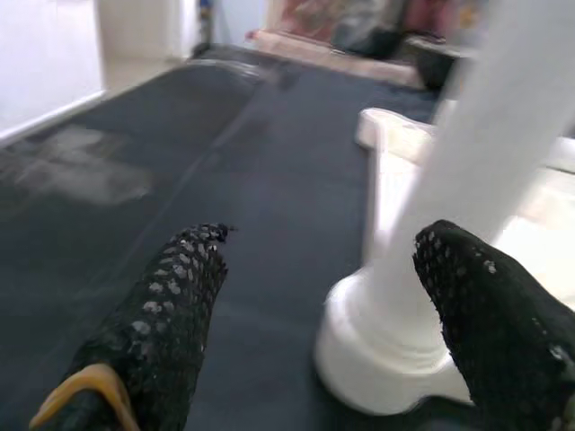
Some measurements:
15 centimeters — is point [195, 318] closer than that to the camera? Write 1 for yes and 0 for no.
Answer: 1
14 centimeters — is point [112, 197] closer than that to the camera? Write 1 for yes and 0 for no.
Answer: 0
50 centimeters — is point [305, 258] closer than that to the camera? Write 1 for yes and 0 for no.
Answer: 1
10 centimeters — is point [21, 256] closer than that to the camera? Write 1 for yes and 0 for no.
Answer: 0
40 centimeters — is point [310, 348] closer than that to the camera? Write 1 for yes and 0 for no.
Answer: 1
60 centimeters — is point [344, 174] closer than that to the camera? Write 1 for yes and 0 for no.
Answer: 1
